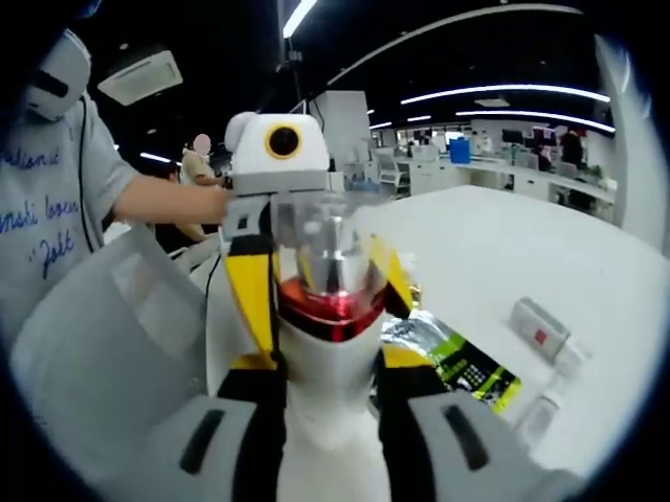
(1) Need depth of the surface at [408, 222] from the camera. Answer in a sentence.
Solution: The surface at [408, 222] is at a depth of 53.5 centimetres.
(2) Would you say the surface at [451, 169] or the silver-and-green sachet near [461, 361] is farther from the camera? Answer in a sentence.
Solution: For the surface at [451, 169] versus the silver-and-green sachet near [461, 361], the deeper object is the surface at [451, 169].
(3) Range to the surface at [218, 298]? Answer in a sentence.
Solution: By my estimate, the surface at [218, 298] is 32.9 centimetres from the camera.
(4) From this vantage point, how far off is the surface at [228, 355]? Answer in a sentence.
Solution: In this image, the depth of the surface at [228, 355] is roughly 21.3 centimetres.
